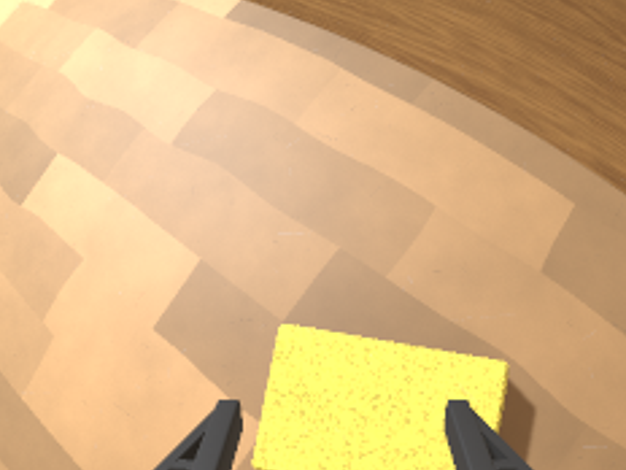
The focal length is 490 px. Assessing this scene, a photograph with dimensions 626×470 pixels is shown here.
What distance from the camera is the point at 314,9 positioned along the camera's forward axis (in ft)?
3.84

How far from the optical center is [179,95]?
1.063 feet

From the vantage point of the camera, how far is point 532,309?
0.754 feet

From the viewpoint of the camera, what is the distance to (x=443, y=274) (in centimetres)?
24.6

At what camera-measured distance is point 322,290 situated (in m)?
0.26

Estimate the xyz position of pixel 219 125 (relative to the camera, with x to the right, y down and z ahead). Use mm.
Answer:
(-59, -71, 307)

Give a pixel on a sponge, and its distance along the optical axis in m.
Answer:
[371, 414], 0.203 m

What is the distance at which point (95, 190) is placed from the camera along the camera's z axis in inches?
12.30

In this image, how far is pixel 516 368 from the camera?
0.22 meters

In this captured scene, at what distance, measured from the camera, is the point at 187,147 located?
0.31 metres

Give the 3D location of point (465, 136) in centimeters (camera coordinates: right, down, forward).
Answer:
(8.6, -5.9, 27.1)
